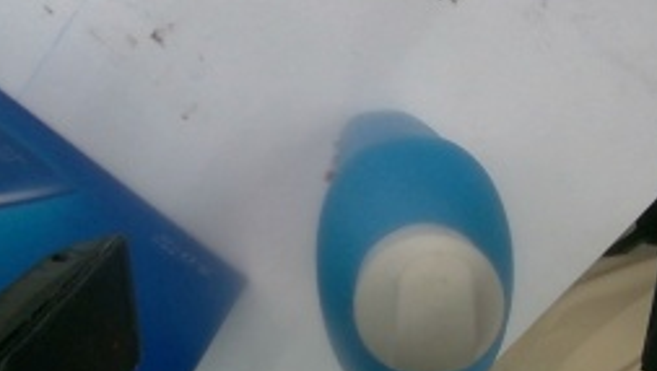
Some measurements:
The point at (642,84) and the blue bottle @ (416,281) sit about 25.3 centimeters from each other.
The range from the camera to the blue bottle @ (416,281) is 11.2 centimeters.
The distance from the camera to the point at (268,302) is 32.2 centimeters.
